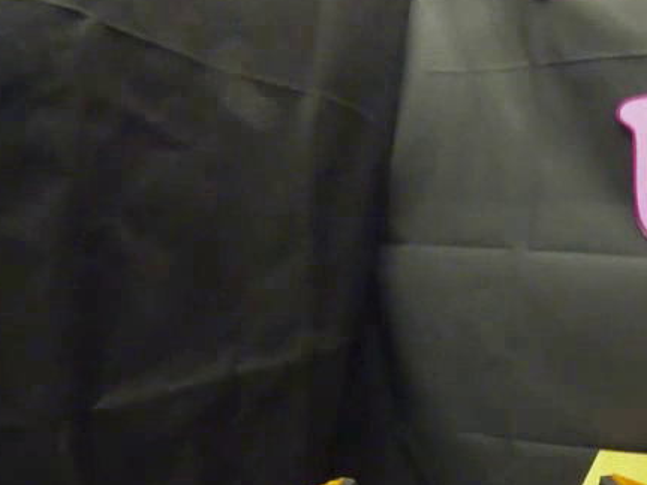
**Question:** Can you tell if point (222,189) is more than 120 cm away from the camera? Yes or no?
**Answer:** No

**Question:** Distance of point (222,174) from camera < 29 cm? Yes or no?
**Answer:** No

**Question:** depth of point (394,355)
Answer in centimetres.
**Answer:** Its depth is about 84.1 cm.

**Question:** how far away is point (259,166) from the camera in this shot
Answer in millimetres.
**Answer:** Close to 585 mm.

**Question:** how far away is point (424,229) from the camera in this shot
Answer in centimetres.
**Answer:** 82.9 cm from the camera.

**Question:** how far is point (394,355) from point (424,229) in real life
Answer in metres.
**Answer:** Around 0.267 m, point to point.

